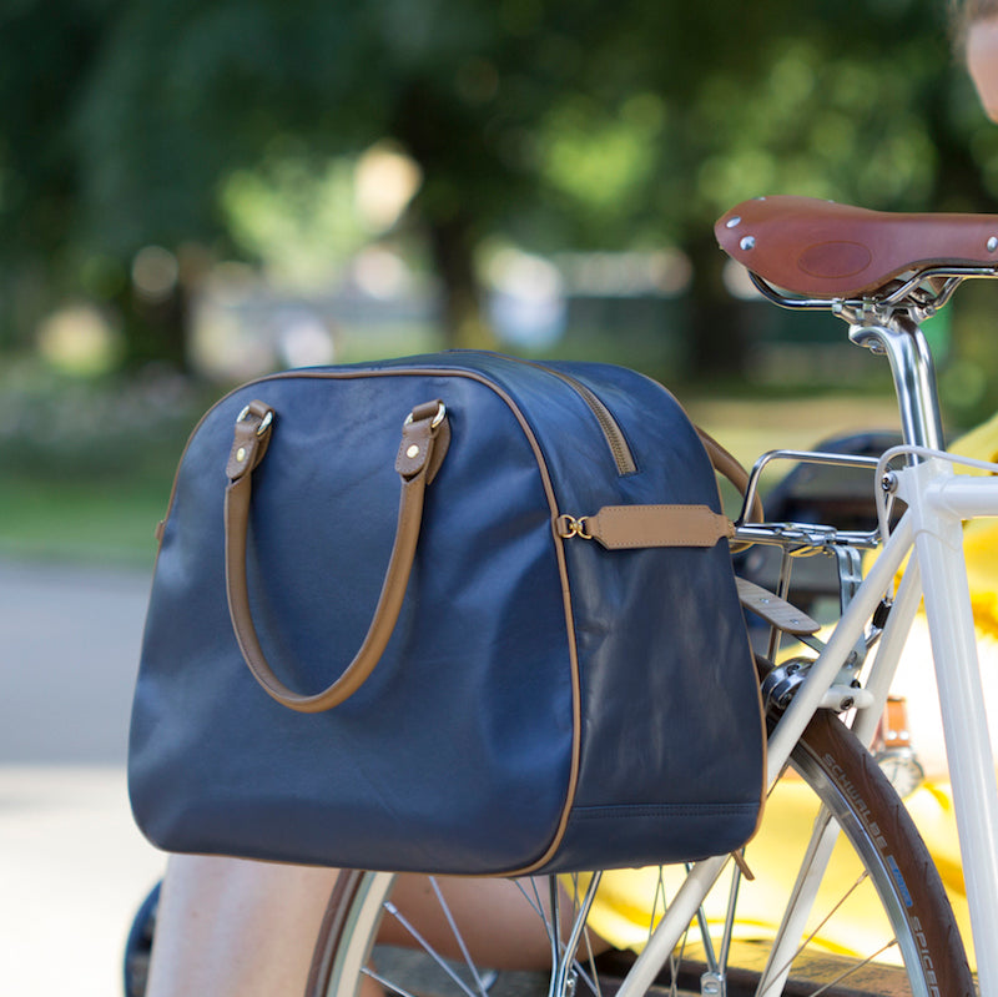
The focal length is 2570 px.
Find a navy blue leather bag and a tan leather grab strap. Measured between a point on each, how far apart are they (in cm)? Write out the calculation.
Navy blue leather bag: at (444, 627), depth ≈ 182.6 cm
Tan leather grab strap: at (399, 564), depth ≈ 181.5 cm
Offset in the image plane ≈ 5.5 cm
Depth offset = 182.6 - 181.5 = 1.1 cm
Distance = √(offset in the image plane² + depth offset²) = √(5.5² + 1.1²) = 5.6 cm
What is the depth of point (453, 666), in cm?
182.1
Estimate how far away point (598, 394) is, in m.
1.894
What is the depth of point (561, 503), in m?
1.794
